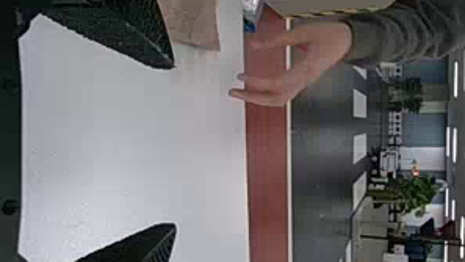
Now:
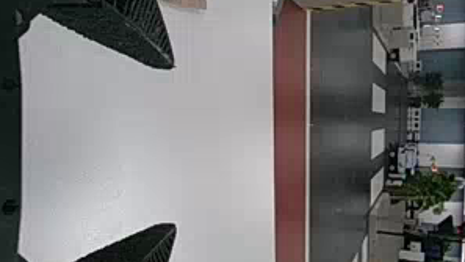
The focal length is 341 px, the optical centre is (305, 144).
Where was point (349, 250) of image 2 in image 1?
[333, 255]
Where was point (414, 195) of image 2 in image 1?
[396, 198]
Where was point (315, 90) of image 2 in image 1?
[296, 96]
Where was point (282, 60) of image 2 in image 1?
[262, 67]
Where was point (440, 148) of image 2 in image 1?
[421, 151]
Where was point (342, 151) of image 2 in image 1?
[324, 157]
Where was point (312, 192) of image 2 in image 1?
[294, 198]
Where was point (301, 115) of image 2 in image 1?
[282, 122]
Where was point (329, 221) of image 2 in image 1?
[312, 228]
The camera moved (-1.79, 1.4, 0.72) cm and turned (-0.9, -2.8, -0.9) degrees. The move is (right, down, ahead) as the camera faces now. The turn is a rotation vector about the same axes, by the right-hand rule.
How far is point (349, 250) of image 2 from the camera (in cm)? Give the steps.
Match in image 1: (333, 255)
Lens distortion: small
Without the rotation = (333, 255) rotated by (0.9, 2.8, 0.9) degrees = (348, 250)
Shift in x = 348 − 349 = -1 px, too small to triangulate
Estimated depth ≈ 492.5 cm
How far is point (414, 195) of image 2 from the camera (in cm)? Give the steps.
Match in image 1: (396, 198)
Lens distortion: small
Without the rotation = (396, 198) rotated by (0.9, 2.8, 0.9) degrees = (413, 195)
Shift in x = 413 − 414 = -1 px, too small to triangulate
Estimated depth ≈ 847.6 cm
